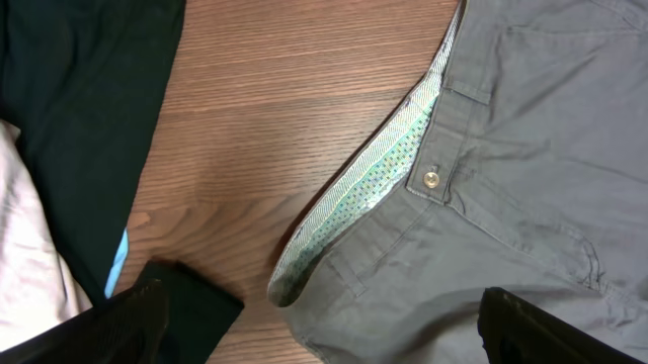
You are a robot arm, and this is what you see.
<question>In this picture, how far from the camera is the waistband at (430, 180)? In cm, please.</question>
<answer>32.2 centimetres</answer>
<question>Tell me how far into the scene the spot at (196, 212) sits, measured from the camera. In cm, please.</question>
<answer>31.1 centimetres</answer>
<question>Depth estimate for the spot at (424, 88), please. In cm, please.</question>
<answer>32.1 centimetres</answer>
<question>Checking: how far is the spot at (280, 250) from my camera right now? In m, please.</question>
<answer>0.316 metres</answer>
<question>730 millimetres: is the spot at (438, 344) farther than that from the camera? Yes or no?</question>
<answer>no</answer>
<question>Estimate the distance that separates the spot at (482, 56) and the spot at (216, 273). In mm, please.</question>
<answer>338 millimetres</answer>
